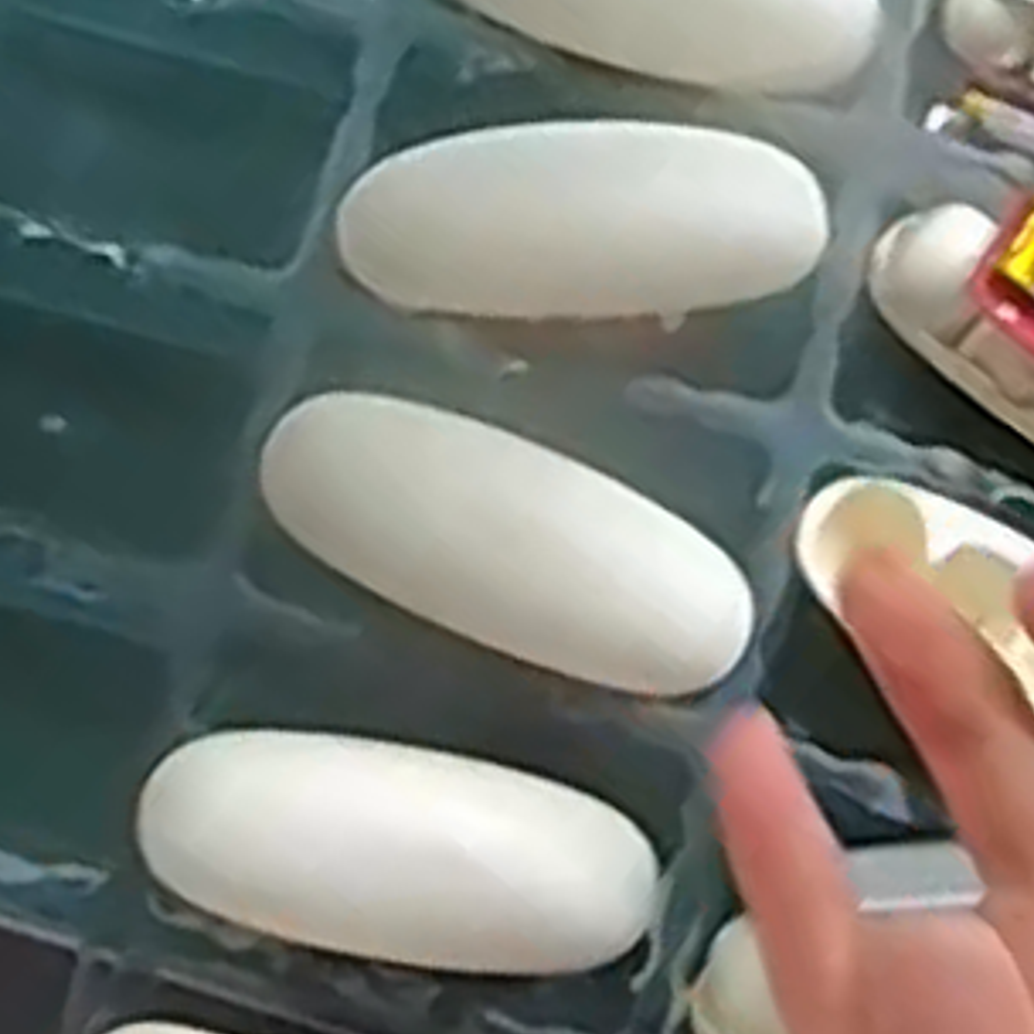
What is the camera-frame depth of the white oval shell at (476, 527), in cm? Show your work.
Opposite edges: (267, 438), (745, 650)
Physical span across the view ≈ 6.9 cm
Span in the image = √((745 - 267)² + (650 - 438)²) = 523 px
Focal length ≈ 2100 px
Distance = focal length × physical span / span in the image = 2100 × 6.9 / 523 = 27.7 cm
